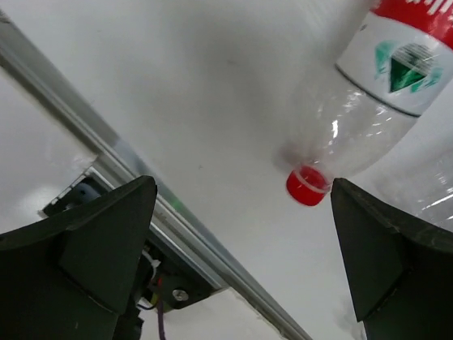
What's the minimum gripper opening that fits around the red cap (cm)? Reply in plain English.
My estimate is 3.1cm.
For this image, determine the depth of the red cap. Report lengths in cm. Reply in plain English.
About 23.8cm.
